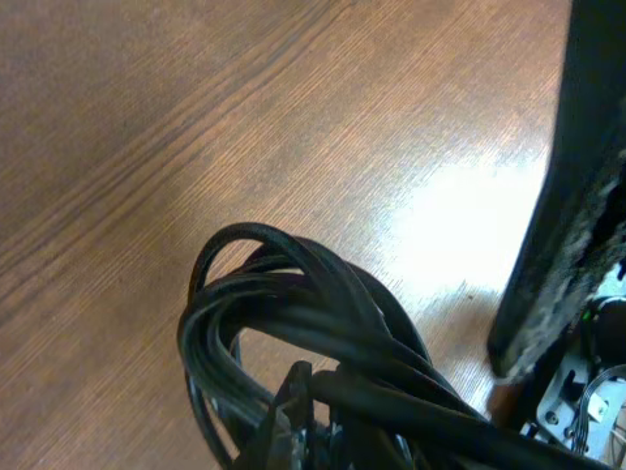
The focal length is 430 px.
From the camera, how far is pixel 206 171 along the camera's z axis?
0.31m

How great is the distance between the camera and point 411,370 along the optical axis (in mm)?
101

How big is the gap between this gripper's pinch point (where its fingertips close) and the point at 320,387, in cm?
1.7

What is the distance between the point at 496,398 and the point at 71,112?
38.3cm

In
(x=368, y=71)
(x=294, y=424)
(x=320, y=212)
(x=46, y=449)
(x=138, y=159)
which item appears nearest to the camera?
(x=294, y=424)

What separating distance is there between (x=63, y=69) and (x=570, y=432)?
45.9cm

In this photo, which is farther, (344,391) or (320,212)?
(320,212)

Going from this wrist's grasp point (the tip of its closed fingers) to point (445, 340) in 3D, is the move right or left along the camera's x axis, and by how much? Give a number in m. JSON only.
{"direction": "right", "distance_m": 0.103}

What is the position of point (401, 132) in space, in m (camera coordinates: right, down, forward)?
(0.075, -0.087, 0.357)

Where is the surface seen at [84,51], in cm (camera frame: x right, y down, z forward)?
(-15.9, -12.8, 30.0)

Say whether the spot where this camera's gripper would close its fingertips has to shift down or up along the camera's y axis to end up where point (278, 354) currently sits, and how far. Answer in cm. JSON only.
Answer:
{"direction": "down", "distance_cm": 5.0}

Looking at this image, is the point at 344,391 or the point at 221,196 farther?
the point at 221,196

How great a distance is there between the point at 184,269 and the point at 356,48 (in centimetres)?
23.1

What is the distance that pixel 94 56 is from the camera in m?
0.30

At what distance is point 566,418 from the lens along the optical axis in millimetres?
321

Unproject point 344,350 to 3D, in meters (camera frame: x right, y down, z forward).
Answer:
(0.008, 0.030, 0.109)

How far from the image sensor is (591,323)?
335 mm

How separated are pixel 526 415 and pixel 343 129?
10.53 inches

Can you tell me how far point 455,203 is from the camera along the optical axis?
14.14 inches

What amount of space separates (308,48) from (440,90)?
0.12 metres

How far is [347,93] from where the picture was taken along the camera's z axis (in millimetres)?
350

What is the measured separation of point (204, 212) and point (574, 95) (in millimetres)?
261

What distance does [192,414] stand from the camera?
10.92 inches

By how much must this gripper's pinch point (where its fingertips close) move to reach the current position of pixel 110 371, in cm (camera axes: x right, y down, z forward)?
(-13.0, 5.2, 17.5)

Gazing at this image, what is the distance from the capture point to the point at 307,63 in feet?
1.13

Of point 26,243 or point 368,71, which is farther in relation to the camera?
point 368,71

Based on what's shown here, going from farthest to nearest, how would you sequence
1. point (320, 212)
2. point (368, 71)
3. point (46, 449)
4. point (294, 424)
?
point (368, 71) → point (320, 212) → point (46, 449) → point (294, 424)
